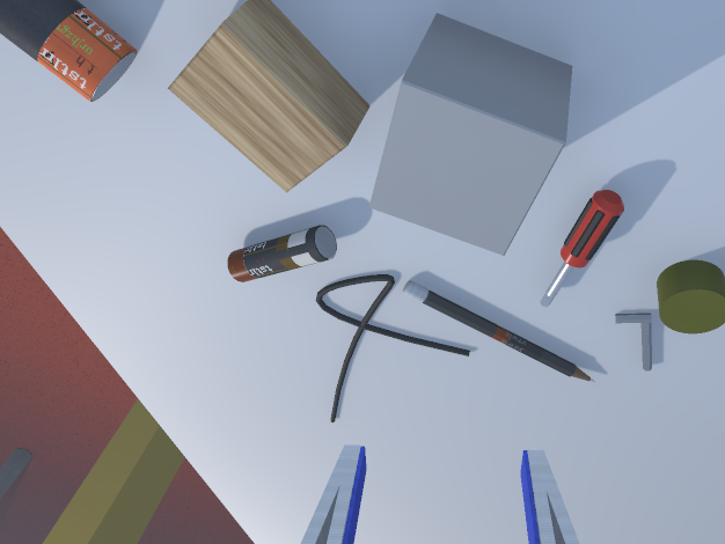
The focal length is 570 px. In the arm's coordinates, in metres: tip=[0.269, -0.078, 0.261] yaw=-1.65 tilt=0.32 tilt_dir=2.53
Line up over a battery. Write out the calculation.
Battery: at (283, 254)
Going straight down, the gripper lands at: (533, 26)
Offset right in the image ≈ -0.128 m
Offset up in the image ≈ -0.137 m
Image right, in the arm's axes = (cos(yaw), sin(yaw)) = (cos(-1.65), sin(-1.65)) = (-0.079, -0.997)
Image up, in the arm's axes = (-sin(yaw), cos(yaw)) = (0.997, -0.079)
Move = offset right · image right + offset up · image up = -0.128 · (-0.079, -0.997) + (-0.137) · (0.997, -0.079) = (-0.126, 0.138) m
Target = tip + move = (0.269, -0.078) + (-0.126, 0.138) = (0.143, 0.060) m
Length of the move = √((-0.126)² + 0.138²) = 0.187 m
Lined up already (within 0.02 m)? 0.187 ≥ 0.02, so no
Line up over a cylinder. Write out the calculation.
Cylinder: at (693, 296)
Going straight down, the gripper lands at: (533, 26)
Offset right in the image ≈ 0.100 m
Offset up in the image ≈ -0.119 m
Image right, in the arm's axes = (cos(yaw), sin(yaw)) = (cos(-1.65), sin(-1.65)) = (-0.079, -0.997)
Image up, in the arm's axes = (-sin(yaw), cos(yaw)) = (0.997, -0.079)
Move = offset right · image right + offset up · image up = 0.100 · (-0.079, -0.997) + (-0.119) · (0.997, -0.079) = (-0.127, -0.090) m
Target = tip + move = (0.269, -0.078) + (-0.127, -0.090) = (0.142, -0.168) m
Length of the move = √((-0.127)² + (-0.090)²) = 0.156 m
Lined up already (within 0.02 m)? 0.156 ≥ 0.02, so no
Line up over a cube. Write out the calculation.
Cube: at (473, 134)
Going straight down, the gripper lands at: (533, 26)
Offset right in the image ≈ -0.015 m
Offset up in the image ≈ -0.016 m
Image right, in the arm's axes = (cos(yaw), sin(yaw)) = (cos(-1.65), sin(-1.65)) = (-0.079, -0.997)
Image up, in the arm's axes = (-sin(yaw), cos(yaw)) = (0.997, -0.079)
Move = offset right · image right + offset up · image up = -0.015 · (-0.079, -0.997) + (-0.016) · (0.997, -0.079) = (-0.015, 0.016) m
Target = tip + move = (0.269, -0.078) + (-0.015, 0.016) = (0.254, -0.062) m
Length of the move = √((-0.015)² + 0.016²) = 0.022 m
Lined up already (within 0.02 m)? 0.022 ≥ 0.02, so no
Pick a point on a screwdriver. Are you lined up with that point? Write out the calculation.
Screwdriver: at (586, 236)
Going straight down, the gripper lands at: (533, 26)
Offset right in the image ≈ 0.040 m
Offset up in the image ≈ -0.093 m
Image right, in the arm's axes = (cos(yaw), sin(yaw)) = (cos(-1.65), sin(-1.65)) = (-0.079, -0.997)
Image up, in the arm's axes = (-sin(yaw), cos(yaw)) = (0.997, -0.079)
Move = offset right · image right + offset up · image up = 0.040 · (-0.079, -0.997) + (-0.093) · (0.997, -0.079) = (-0.096, -0.033) m
Target = tip + move = (0.269, -0.078) + (-0.096, -0.033) = (0.173, -0.111) m
Length of the move = √((-0.096)² + (-0.033)²) = 0.102 m
Lined up (within 0.02 m)? 0.102 ≥ 0.02, so no
